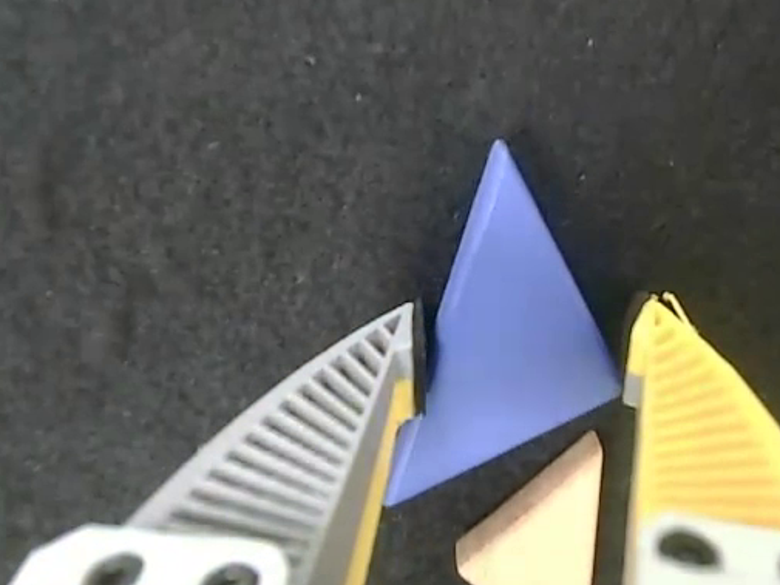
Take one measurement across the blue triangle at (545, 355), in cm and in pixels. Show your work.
Actual span ≈ 3.1 cm
Edges: (437, 320), (617, 378)
Span in the image = √((617 − 437)² + (378 − 320)²) = 189 px
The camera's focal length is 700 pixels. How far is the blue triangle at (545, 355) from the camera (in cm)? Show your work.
Distance = focal length × actual span / span in the image = 700 × 3.1 / 189 = 11.5 cm
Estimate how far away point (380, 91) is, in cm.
10.1
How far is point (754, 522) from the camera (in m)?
0.079
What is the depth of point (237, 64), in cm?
10.0
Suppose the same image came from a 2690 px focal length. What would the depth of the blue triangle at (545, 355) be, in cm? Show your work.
Distance = focal length × actual span / span in the image = 2690 × 3.1 / 189 = 44.1 cm
